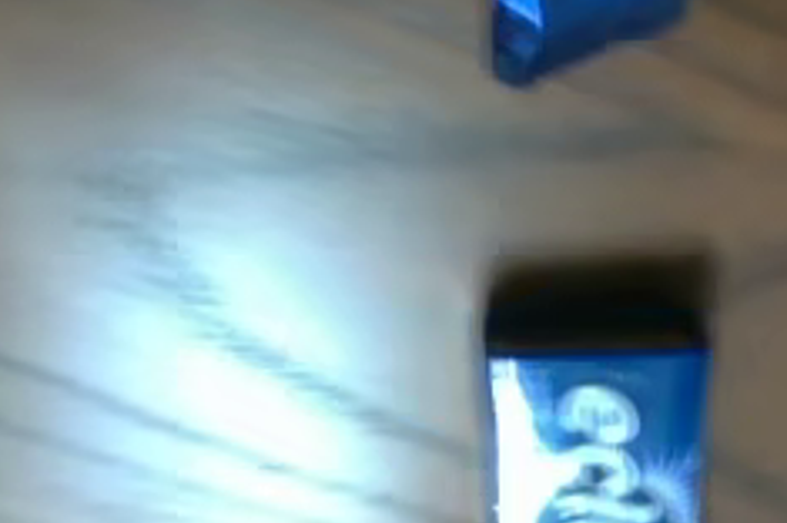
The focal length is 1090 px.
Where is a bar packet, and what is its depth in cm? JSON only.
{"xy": [597, 360], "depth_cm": 17.8}
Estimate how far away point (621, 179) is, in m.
0.187
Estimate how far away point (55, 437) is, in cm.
20.7
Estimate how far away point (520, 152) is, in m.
0.186
